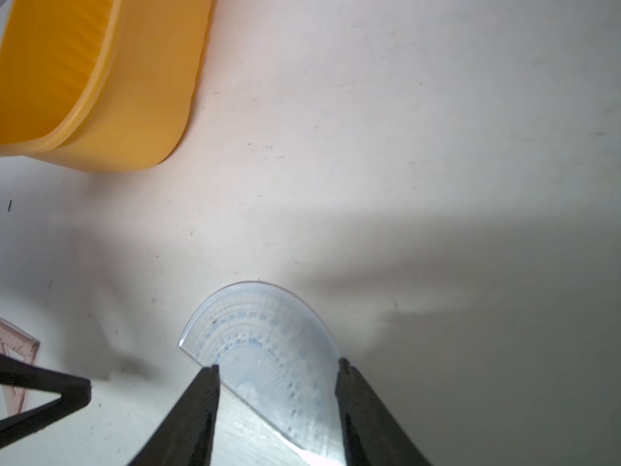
| forward end effector travel left to the yellow storage box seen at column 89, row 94 (cm) | 7 |
| wrist-cam TCP alignment to the yellow storage box (cm; use signs: + is right and down) | -9, -9 |
